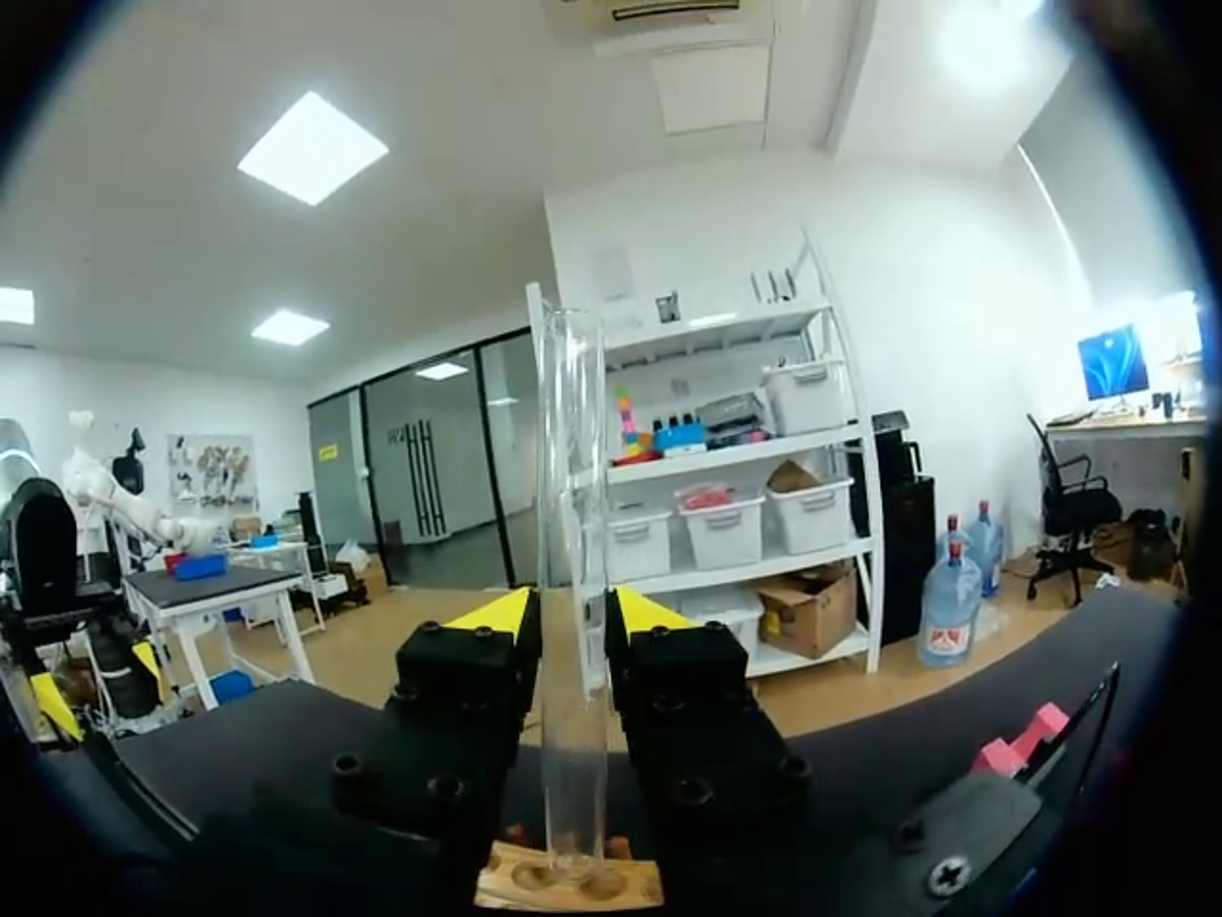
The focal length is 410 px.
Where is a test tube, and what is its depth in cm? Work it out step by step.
Position in the image: (569, 367)
Endpoints: (541, 594), (604, 594)
Size in pixels = 604 - 541 = 63 px
Real size ≈ 1.5 cm
Distance from the camera = focal length · real size / size in pixels = 410 · 1.5 / 63 = 9.8 cm
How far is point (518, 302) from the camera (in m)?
3.446
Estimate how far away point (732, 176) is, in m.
1.703
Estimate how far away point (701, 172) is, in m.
1.748
